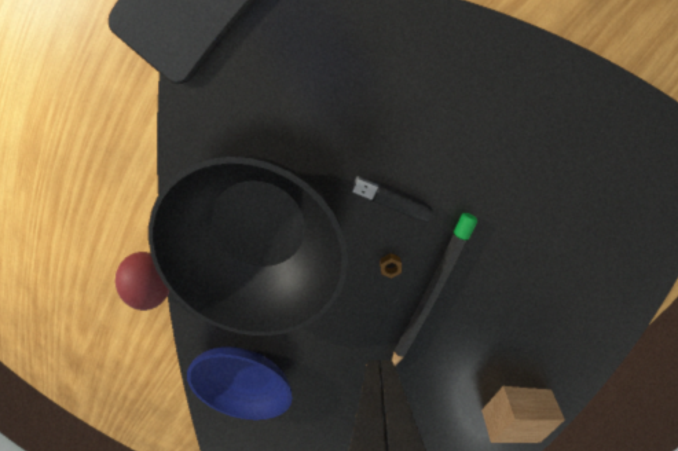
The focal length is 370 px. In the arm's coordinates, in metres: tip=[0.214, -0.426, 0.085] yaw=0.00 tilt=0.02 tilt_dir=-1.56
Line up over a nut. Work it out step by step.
Nut: pixel (395, 268)
Spot straight below the gripper: (367, 225)
Error right in the image ≈ 0.018 m
Error up in the image ≈ -0.030 m
Image right, in the arm's axes = (cos(yaw), sin(yaw)) = (cos(0.00), sin(0.00)) = (1.000, 0.000)
Image up, in the arm's axes = (-sin(yaw), cos(yaw)) = (0.000, 1.000)
Move = error right × image right + error up × image up = 0.018 × (1.000, 0.000) + (-0.030) × (0.000, 1.000) = (0.018, -0.030) m
New position = tip + move = (0.214, -0.426) + (0.018, -0.030) = (0.232, -0.456) m
Length of the move = √(0.018² + (-0.030)²) = 0.035 m
Lined up to begin with (within 0.02 m)? 0.035 ≥ 0.02, so no
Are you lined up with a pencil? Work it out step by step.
Pencil: pixel (436, 283)
Spot straight below the gripper: (367, 225)
Error right in the image ≈ 0.045 m
Error up in the image ≈ -0.037 m
Image right, in the arm's axes = (cos(yaw), sin(yaw)) = (cos(0.00), sin(0.00)) = (1.000, 0.000)
Image up, in the arm's axes = (-sin(yaw), cos(yaw)) = (0.000, 1.000)
Move = error right × image right + error up × image up = 0.045 × (1.000, 0.000) + (-0.037) × (0.000, 1.000) = (0.045, -0.037) m
New position = tip + move = (0.214, -0.426) + (0.045, -0.037) = (0.259, -0.463) m
Length of the move = √(0.045² + (-0.037)²) = 0.058 m
Lined up (within 0.02 m)? 0.058 ≥ 0.02, so no
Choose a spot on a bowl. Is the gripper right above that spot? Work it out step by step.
Bowl: pixel (239, 382)
Spot straight below the gripper: (367, 225)
Error right in the image ≈ -0.107 m
Error up in the image ≈ -0.150 m
Image right, in the arm's axes = (cos(yaw), sin(yaw)) = (cos(0.00), sin(0.00)) = (1.000, 0.000)
Image up, in the arm's axes = (-sin(yaw), cos(yaw)) = (0.000, 1.000)
Move = error right × image right + error up × image up = -0.107 × (1.000, 0.000) + (-0.150) × (0.000, 1.000) = (-0.107, -0.150) m
New position = tip + move = (0.214, -0.426) + (-0.107, -0.150) = (0.107, -0.576) m
Length of the move = √((-0.107)² + (-0.150)²) = 0.184 m
Lined up (within 0.02 m)? 0.184 ≥ 0.02, so no
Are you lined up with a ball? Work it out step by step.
Ball: pixel (139, 282)
Spot straight below the gripper: (367, 225)
Error right in the image ≈ -0.141 m
Error up in the image ≈ -0.020 m
Image right, in the arm's axes = (cos(yaw), sin(yaw)) = (cos(0.00), sin(0.00)) = (1.000, 0.000)
Image up, in the arm's axes = (-sin(yaw), cos(yaw)) = (0.000, 1.000)
Move = error right × image right + error up × image up = -0.141 × (1.000, 0.000) + (-0.020) × (0.000, 1.000) = (-0.141, -0.020) m
New position = tip + move = (0.214, -0.426) + (-0.141, -0.020) = (0.073, -0.446) m
Length of the move = √((-0.141)² + (-0.020)²) = 0.142 m
Lined up (within 0.02 m)? 0.142 ≥ 0.02, so no
